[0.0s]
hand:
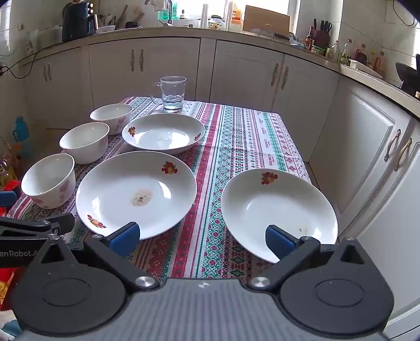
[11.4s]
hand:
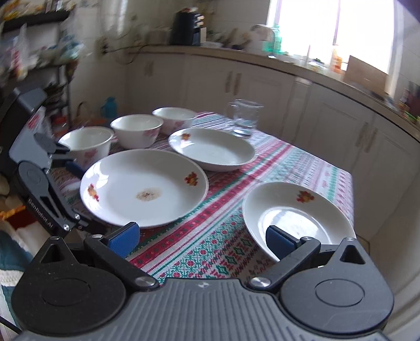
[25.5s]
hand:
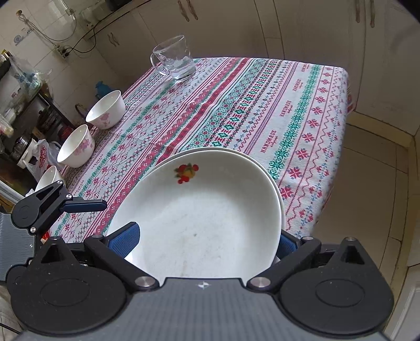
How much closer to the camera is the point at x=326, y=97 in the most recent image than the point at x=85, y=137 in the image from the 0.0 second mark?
12.6 centimeters
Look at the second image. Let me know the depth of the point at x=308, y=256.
6.9 centimeters
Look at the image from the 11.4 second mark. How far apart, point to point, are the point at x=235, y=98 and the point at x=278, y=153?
76.2 centimeters
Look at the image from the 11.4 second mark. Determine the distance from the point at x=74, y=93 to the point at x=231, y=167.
173.0 centimeters
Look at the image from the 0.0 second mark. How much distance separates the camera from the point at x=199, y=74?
99.9 centimeters
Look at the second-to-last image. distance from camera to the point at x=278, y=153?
49.2 centimeters
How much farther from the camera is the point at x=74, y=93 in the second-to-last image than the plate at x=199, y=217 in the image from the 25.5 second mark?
116.5 centimeters
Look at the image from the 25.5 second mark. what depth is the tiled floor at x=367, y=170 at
65.2 centimeters
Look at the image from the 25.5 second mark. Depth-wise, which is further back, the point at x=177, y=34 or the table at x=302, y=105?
The point at x=177, y=34
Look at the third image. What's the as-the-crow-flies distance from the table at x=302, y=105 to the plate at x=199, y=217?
22.9 centimeters
